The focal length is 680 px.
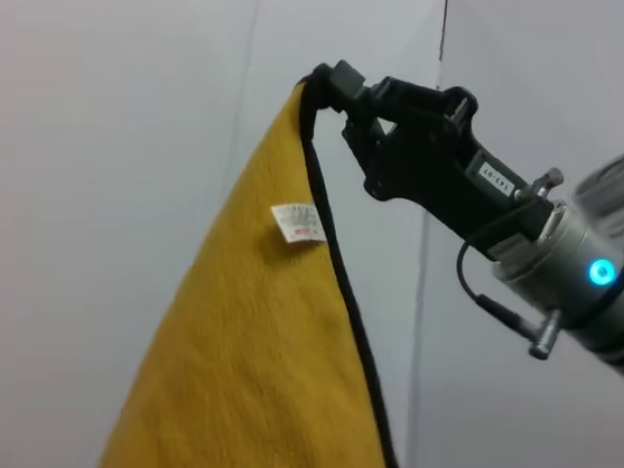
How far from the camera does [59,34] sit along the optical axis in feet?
1.718

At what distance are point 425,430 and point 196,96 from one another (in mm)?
485

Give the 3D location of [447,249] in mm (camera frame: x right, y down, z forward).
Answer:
(181, 20, 921)

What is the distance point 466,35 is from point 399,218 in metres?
0.341

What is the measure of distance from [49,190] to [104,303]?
0.095 metres

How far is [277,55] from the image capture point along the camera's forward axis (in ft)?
2.412

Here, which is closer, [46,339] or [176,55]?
[46,339]

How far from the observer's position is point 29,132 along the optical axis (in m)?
0.493

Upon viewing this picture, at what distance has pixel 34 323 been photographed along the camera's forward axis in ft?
1.568

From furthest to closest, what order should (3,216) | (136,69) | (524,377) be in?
(524,377) → (136,69) → (3,216)

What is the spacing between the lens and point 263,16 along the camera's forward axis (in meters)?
0.724

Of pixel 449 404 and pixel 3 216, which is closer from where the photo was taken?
pixel 3 216

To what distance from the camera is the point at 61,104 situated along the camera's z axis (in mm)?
517

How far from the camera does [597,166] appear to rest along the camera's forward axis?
2.891 feet

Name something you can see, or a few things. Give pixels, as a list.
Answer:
- towel [268, 383]

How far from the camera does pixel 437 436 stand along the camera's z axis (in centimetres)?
82.5

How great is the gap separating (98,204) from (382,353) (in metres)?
0.420

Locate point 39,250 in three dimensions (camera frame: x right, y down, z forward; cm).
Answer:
(-19.6, 1.2, 48.8)
